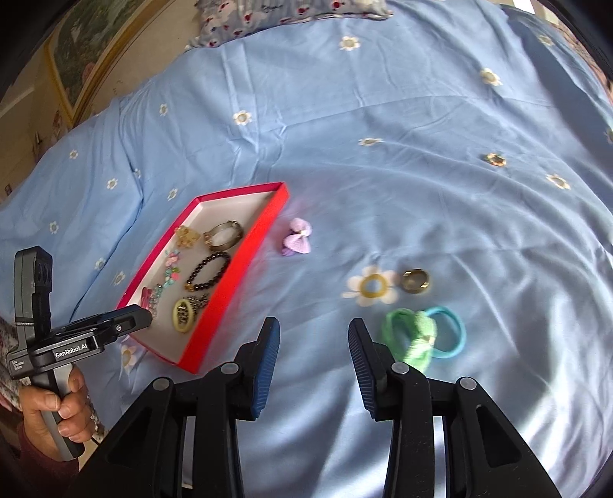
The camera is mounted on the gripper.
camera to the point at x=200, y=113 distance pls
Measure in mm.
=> 507
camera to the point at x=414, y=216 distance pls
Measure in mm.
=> 235
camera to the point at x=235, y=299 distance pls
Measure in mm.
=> 244
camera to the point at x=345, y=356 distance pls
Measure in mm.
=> 157
